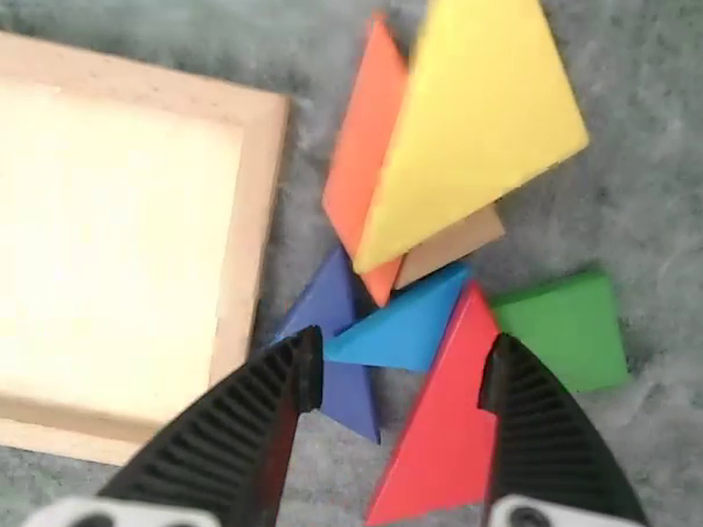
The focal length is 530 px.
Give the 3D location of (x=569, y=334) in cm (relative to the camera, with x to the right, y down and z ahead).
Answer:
(6.4, 2.1, 15.3)

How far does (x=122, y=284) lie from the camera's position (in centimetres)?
15.8

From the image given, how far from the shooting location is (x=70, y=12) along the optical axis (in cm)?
13.6

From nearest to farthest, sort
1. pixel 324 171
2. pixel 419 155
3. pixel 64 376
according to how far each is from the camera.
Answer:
pixel 419 155 < pixel 324 171 < pixel 64 376

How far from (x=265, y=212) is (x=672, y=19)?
11.5cm

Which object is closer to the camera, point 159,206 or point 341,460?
point 159,206

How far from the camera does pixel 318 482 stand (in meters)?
0.18

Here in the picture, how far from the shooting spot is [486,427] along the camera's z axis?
0.532ft

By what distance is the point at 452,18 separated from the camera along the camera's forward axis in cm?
12.0

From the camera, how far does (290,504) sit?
0.18 m

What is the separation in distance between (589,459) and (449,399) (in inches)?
2.83

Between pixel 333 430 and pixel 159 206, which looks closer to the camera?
pixel 159 206

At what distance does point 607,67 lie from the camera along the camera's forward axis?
0.14m

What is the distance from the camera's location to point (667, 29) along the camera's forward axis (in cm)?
13.2

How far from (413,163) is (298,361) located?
54 millimetres

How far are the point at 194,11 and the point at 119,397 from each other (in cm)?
11.8

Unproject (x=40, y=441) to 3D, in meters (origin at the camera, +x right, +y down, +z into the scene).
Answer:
(-0.098, 0.056, 0.169)

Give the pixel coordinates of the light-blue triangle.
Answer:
[405,325]
